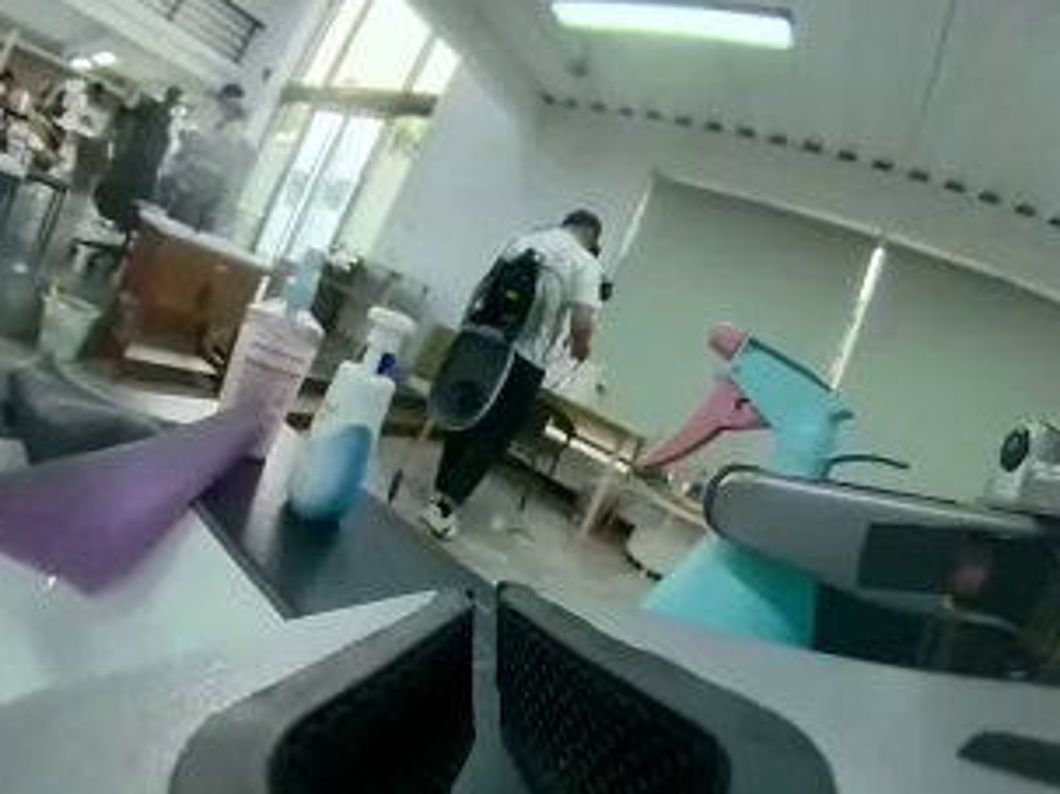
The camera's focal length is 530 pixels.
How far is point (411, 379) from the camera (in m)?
4.032
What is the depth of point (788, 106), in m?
2.801
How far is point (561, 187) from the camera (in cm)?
402.3
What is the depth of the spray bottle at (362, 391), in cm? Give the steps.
Physical size ≈ 16.7 cm
Opposite edges: (314, 517), (393, 312)
Size in pixels = √((393 − 314)² + (517 − 312)²) = 220 px
Distance from the camera = focal length × physical size / size in pixels = 530 × 16.7 / 220 = 40.2 cm
